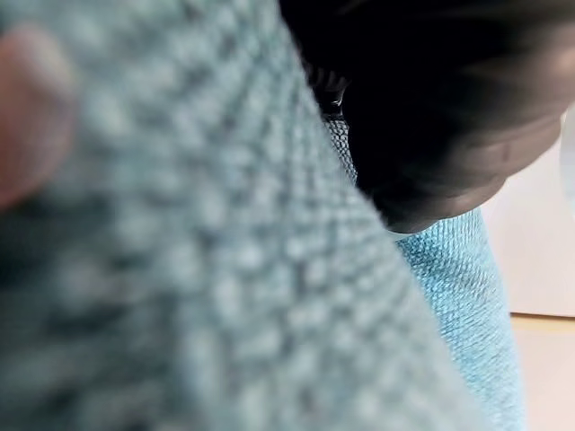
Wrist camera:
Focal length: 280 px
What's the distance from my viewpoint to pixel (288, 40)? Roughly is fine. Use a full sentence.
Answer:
The camera is separated from pixel (288, 40) by 5cm.
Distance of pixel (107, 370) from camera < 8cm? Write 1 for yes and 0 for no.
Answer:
1
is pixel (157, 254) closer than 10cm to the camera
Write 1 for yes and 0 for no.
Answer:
1
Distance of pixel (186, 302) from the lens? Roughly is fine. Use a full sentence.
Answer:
Looking through the camera, pixel (186, 302) is about 4cm away.
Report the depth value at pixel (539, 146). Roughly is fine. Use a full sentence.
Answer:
The z-distance from the camera to pixel (539, 146) is 5cm.
